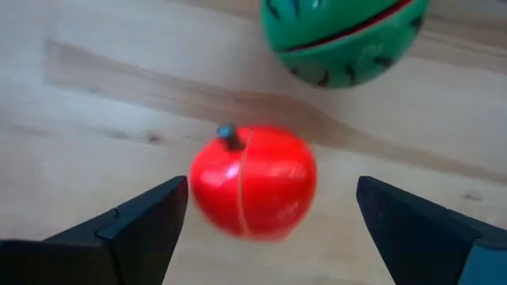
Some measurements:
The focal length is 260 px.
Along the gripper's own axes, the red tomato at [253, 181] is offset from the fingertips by 1 centimeter to the left, 0 centimeters up and 0 centimeters back.
